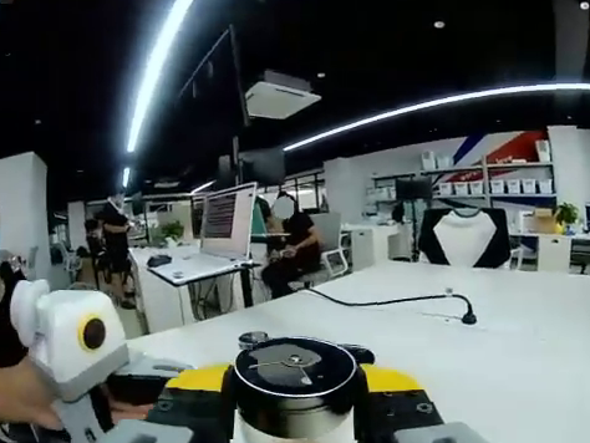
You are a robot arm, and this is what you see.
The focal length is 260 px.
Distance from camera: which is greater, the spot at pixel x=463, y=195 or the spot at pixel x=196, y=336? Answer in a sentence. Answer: Seen from the camera, of the spot at pixel x=463, y=195 and the spot at pixel x=196, y=336 the further one is the spot at pixel x=463, y=195.
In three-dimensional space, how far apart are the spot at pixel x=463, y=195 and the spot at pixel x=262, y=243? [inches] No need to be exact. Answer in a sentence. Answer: The estimated distance from the spot at pixel x=262, y=243 to the spot at pixel x=463, y=195 is 159 inches.
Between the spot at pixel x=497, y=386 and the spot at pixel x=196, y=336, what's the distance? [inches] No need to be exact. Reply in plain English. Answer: Straight-line distance, the spot at pixel x=497, y=386 to the spot at pixel x=196, y=336: 23 inches.
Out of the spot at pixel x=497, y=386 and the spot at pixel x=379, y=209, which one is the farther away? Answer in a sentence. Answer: Comparing the spot at pixel x=379, y=209 and the spot at pixel x=497, y=386, the more distant object is the spot at pixel x=379, y=209.
